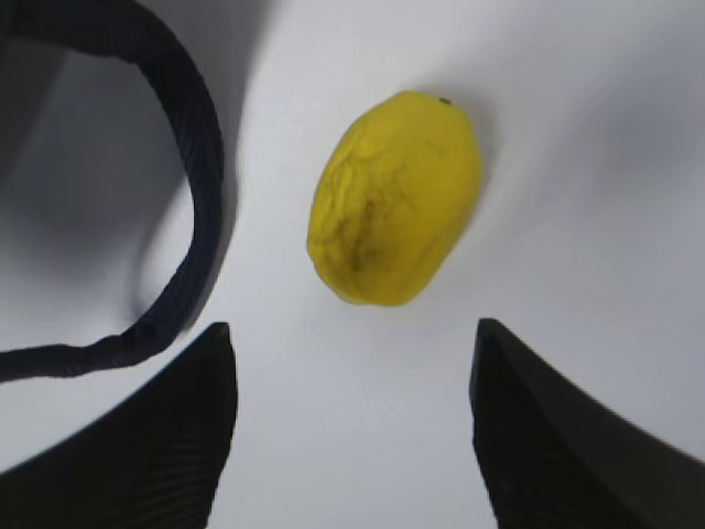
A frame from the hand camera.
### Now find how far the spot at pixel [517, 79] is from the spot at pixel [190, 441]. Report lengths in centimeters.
about 14.3 cm

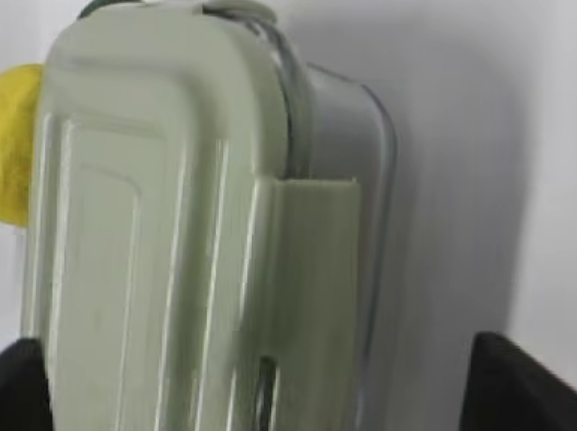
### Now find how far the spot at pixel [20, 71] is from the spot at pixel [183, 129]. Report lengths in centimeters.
about 16.2 cm

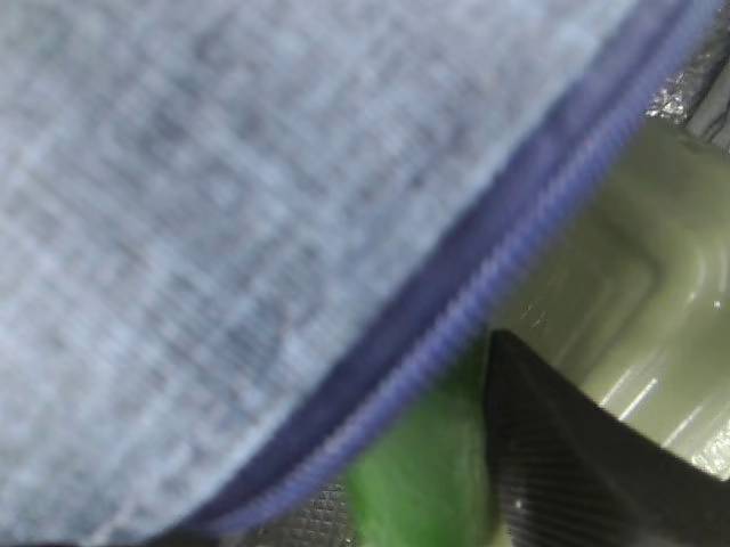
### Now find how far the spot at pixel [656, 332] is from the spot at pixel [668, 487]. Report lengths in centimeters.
about 7.6 cm

